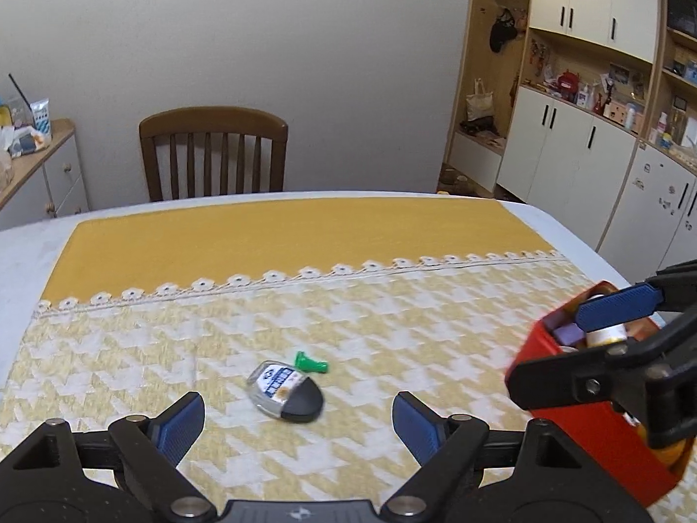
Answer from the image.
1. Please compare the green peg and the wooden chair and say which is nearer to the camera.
the green peg
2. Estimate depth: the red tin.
approximately 0.186 metres
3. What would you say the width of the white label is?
approximately 0.024 metres
